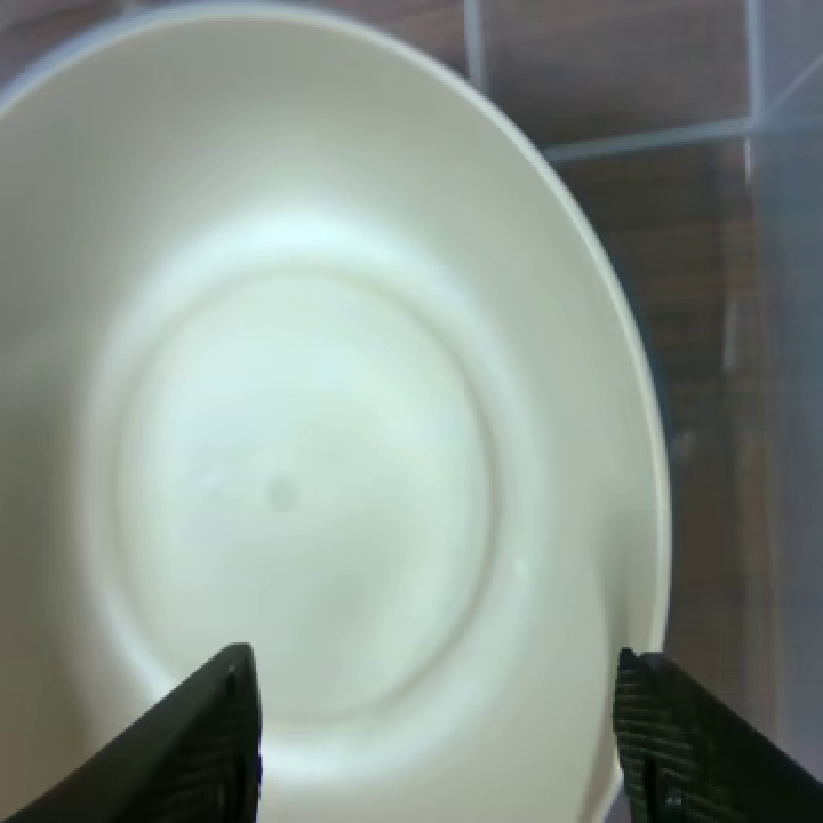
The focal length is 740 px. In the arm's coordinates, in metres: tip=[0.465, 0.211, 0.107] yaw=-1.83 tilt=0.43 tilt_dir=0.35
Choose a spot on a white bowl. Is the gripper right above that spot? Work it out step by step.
White bowl: pixel (252, 403)
Where the gripper would land: (564, 501)
Offset right in the image ~ -0.082 m
Offset up in the image ~ 0.028 m
Image right, in the arm's axes = (cos(yaw), sin(yaw)) = (cos(-1.83), sin(-1.83)) = (-0.256, -0.967)
Image up, in the arm's axes = (-sin(yaw), cos(yaw)) = (0.967, -0.256)
Move = offset right * image right + offset up * image up = -0.082 * (-0.256, -0.967) + 0.028 * (0.967, -0.256) = (0.048, 0.072) m
Goal = tip + move = (0.465, 0.211) + (0.048, 0.072) = (0.513, 0.283) m
Distance to move = sqrt(0.048**2 + 0.072**2) = 0.087 m
Lined up (within 0.02 m)? 0.087 >= 0.02, so no
